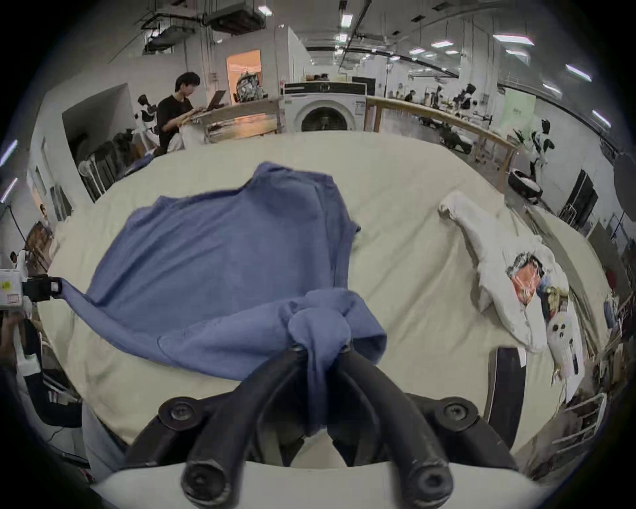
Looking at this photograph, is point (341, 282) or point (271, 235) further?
point (271, 235)

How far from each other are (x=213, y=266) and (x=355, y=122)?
4.639ft

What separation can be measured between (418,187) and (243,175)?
0.470 m

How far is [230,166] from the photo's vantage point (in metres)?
0.523

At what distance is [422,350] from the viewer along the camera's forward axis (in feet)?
0.618

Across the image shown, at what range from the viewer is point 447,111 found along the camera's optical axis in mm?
3726

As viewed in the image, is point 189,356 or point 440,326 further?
point 440,326

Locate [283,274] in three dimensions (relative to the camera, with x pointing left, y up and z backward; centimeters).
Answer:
(4.8, -2.8, -25.6)

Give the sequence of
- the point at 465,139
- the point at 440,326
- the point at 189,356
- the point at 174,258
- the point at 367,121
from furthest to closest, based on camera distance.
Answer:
the point at 465,139 → the point at 367,121 → the point at 174,258 → the point at 440,326 → the point at 189,356

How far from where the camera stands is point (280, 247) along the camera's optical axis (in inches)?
11.33

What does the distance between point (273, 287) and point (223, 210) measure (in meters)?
0.228

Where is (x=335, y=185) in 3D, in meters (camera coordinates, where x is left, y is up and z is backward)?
(-0.037, 0.149, -0.389)

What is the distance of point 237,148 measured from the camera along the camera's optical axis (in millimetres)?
659

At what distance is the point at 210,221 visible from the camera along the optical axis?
339mm

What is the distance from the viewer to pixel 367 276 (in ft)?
0.850

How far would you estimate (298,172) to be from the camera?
0.373 meters

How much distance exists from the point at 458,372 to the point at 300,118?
155.8 centimetres

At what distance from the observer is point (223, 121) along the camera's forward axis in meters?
1.253

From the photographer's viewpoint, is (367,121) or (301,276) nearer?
(301,276)

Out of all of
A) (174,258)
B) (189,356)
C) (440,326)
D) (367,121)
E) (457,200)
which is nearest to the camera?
(189,356)

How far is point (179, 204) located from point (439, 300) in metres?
0.571

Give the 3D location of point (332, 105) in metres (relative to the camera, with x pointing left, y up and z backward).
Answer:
(-0.103, 1.064, -1.068)
